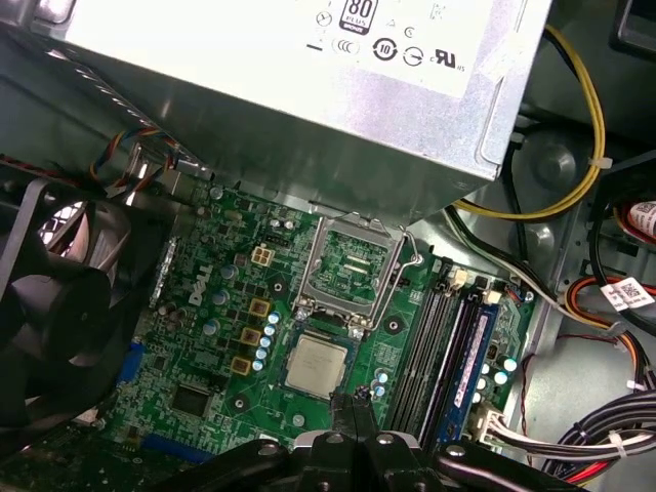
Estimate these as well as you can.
Operator: Who is nearer to the camera, the power supply box or the cpu?
Robot: the power supply box
Operator: So how far is the green motherboard at (215, 306) from the cpu at (315, 366), in centimeters? Round it. Spell it out.
Robot: seven centimetres
Operator: Report the point-to-point distance between the socket bracket at (353, 264) and the power supply box at (309, 91). Use centimeters. Round it. Spell it out.
Robot: fifteen centimetres
Operator: Before I pick it up, is the cpu wider than 7 centimetres? True or false?
Robot: false
